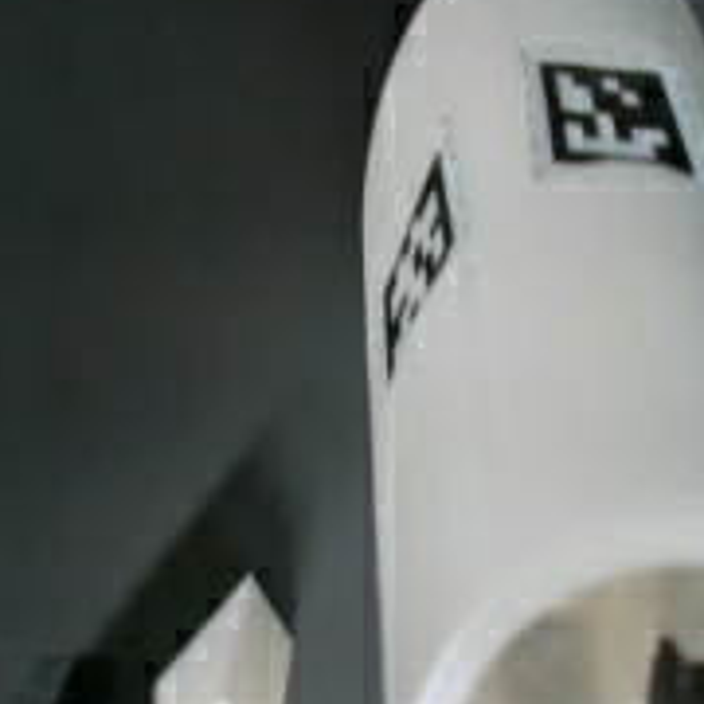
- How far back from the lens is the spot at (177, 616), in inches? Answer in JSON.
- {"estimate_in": 8}
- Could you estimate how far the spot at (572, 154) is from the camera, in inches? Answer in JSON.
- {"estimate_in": 4}
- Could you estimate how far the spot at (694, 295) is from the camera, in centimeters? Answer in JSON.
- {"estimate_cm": 8}
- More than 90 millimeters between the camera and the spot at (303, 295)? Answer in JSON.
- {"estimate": true}
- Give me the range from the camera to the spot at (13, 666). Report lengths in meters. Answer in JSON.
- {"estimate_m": 0.23}
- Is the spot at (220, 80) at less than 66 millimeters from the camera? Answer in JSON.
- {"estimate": false}
